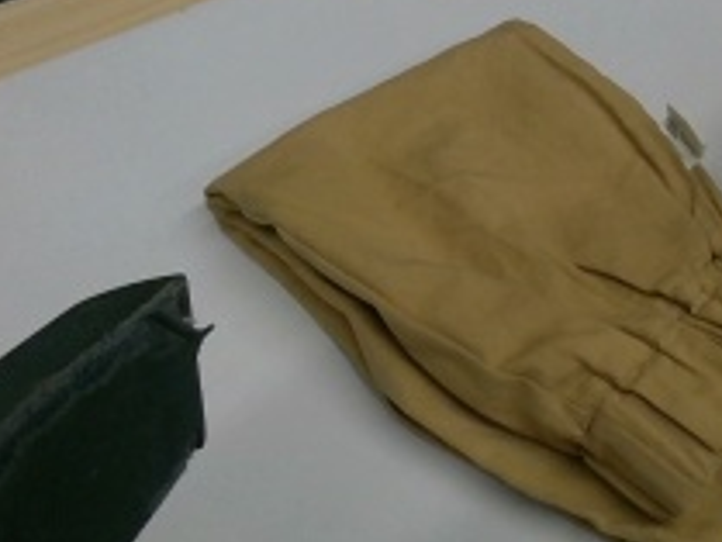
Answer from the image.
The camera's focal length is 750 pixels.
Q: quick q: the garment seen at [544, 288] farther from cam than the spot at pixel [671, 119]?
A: No.
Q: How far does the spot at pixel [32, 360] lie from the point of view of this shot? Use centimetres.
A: Roughly 7.2 cm.
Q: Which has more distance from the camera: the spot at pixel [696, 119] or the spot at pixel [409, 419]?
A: The spot at pixel [696, 119].
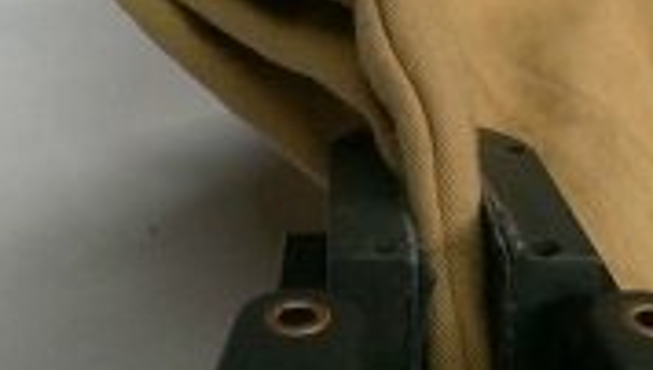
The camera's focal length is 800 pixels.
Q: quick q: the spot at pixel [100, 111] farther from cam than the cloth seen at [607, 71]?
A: Yes.
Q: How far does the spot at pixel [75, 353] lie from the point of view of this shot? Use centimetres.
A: Roughly 14.4 cm.
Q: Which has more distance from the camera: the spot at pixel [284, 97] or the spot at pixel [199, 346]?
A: The spot at pixel [199, 346].
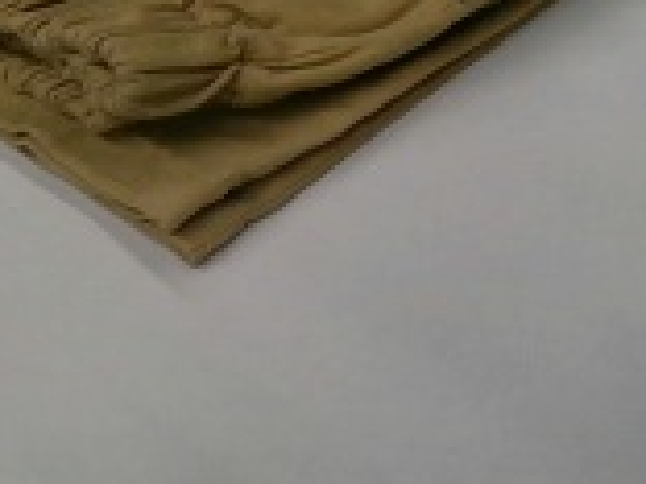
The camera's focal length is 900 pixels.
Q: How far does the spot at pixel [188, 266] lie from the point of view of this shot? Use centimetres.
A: Roughly 22.1 cm.
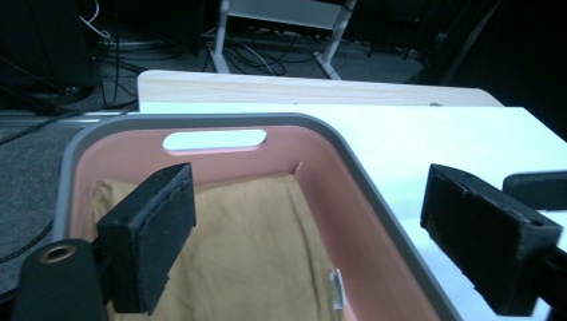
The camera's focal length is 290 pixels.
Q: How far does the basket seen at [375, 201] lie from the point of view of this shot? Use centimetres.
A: Roughly 21.6 cm.
